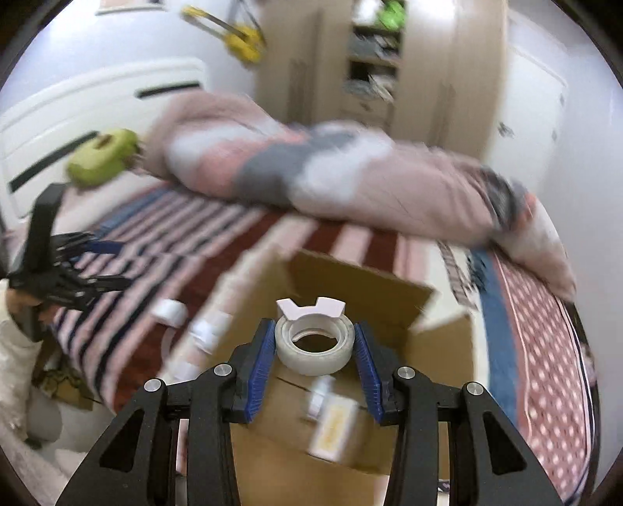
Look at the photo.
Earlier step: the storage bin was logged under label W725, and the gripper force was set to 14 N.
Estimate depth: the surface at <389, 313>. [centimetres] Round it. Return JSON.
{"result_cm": 22}

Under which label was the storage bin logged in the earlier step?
The storage bin was logged under label W725.

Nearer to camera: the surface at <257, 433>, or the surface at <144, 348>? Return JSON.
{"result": "surface at <257, 433>"}

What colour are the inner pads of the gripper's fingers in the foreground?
Blue

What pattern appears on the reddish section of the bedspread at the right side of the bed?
It is covered with pale polka dots.

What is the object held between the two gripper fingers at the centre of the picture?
It is a roll of tape.

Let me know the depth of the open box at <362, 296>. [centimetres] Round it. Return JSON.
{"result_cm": 22}

